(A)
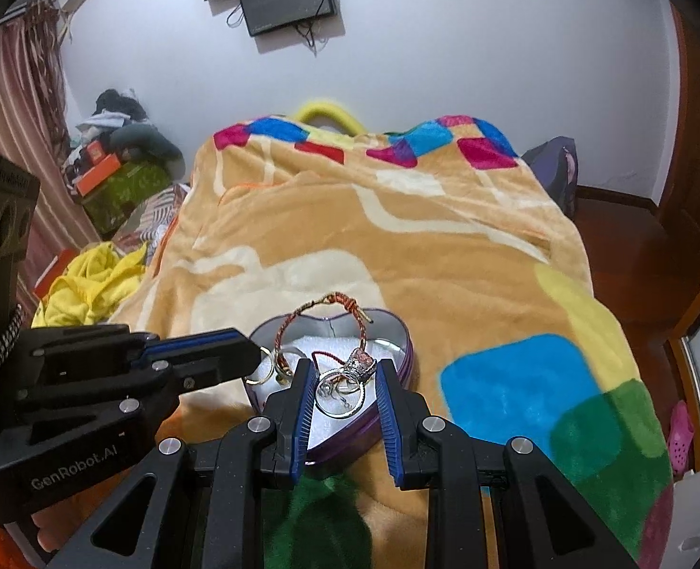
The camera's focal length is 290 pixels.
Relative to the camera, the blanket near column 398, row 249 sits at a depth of 255 mm.
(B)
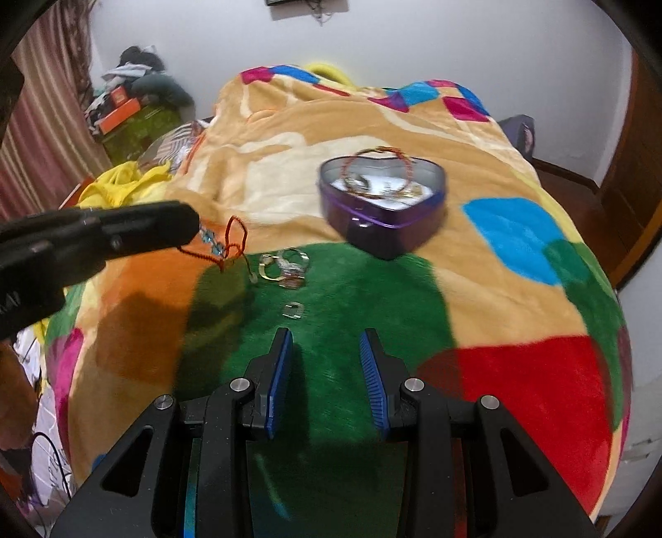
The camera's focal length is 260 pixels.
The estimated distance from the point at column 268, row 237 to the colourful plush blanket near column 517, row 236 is 195 mm.
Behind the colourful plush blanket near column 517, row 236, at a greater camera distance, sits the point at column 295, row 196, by 67 mm.
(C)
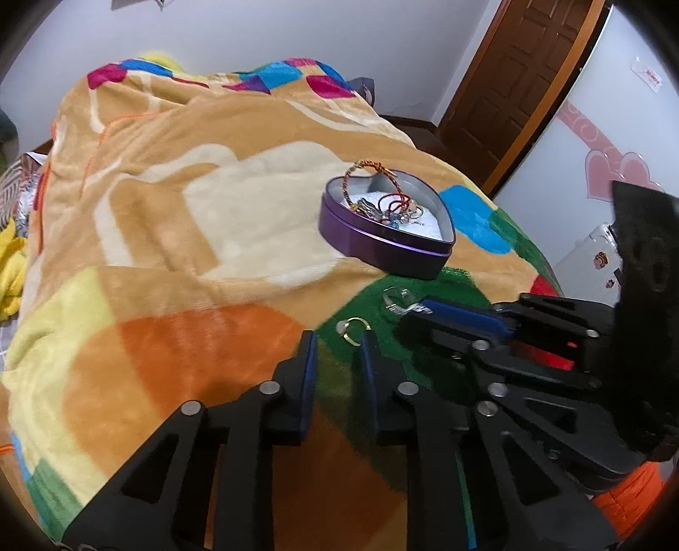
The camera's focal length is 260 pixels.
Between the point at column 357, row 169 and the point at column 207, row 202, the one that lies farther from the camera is the point at column 357, row 169.
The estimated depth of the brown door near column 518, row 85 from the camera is 1106 mm.
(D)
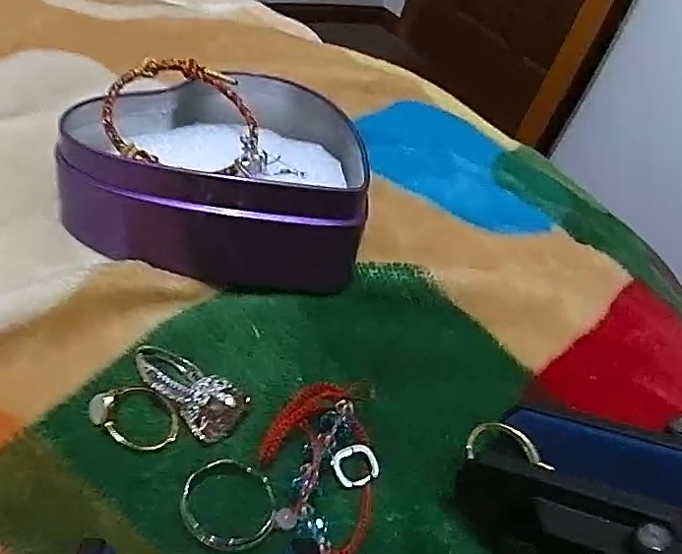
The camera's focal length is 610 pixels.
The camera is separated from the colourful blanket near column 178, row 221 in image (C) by 162 mm.
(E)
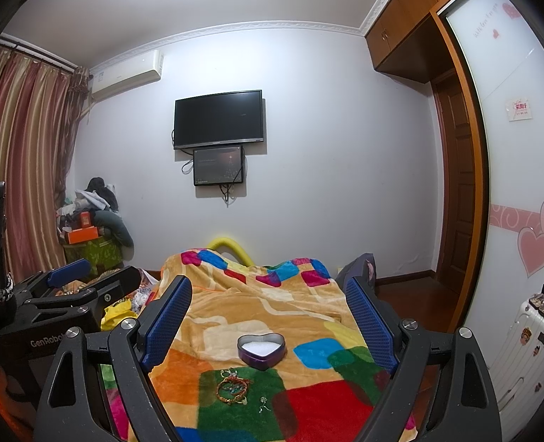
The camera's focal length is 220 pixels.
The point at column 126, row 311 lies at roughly 609 mm from the camera.
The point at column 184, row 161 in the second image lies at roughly 536 mm from the camera.
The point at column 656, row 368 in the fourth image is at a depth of 207 mm.
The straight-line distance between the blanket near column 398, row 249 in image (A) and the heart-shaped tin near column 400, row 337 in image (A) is 112 mm.
